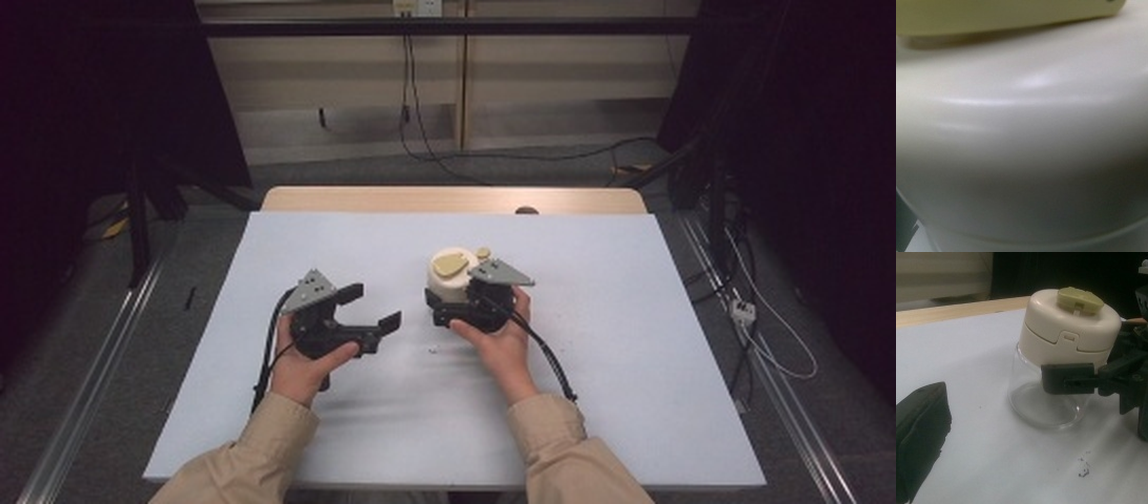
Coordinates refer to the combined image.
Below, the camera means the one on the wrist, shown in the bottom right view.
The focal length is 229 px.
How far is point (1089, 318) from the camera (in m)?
0.166
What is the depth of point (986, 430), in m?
0.213
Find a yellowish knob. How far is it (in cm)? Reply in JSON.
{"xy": [1080, 298], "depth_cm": 16.0}
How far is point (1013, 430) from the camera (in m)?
0.219
